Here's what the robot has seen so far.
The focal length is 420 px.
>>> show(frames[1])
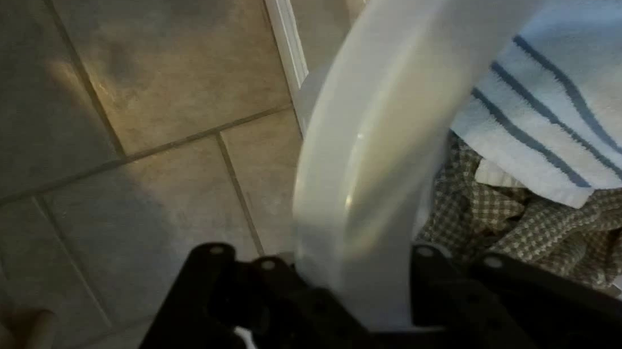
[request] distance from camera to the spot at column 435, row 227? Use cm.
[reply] 41.2 cm
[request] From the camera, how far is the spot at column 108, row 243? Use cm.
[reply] 72.1 cm
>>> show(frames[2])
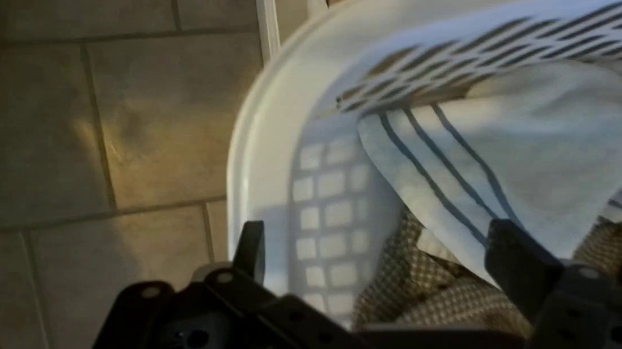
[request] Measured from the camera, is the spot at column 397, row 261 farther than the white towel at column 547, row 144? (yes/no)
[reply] Yes
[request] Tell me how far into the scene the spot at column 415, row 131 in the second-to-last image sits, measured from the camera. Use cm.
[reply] 9.9 cm
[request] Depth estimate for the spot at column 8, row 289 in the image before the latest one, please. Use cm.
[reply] 69.9 cm
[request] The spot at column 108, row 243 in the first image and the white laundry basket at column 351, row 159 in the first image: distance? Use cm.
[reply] 73.3 cm
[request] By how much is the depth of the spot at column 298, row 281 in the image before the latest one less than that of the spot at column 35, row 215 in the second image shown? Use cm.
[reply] 59.6 cm
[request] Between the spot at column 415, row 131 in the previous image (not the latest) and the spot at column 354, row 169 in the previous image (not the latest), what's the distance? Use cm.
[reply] 1.7 cm
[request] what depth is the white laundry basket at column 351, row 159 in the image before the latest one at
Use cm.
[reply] 10.0 cm
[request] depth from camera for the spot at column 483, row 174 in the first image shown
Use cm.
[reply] 37.7 cm
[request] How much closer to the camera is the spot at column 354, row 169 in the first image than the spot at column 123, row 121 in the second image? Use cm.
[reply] 62.2 cm
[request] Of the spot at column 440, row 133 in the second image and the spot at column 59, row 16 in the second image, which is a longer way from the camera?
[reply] The spot at column 59, row 16 in the second image
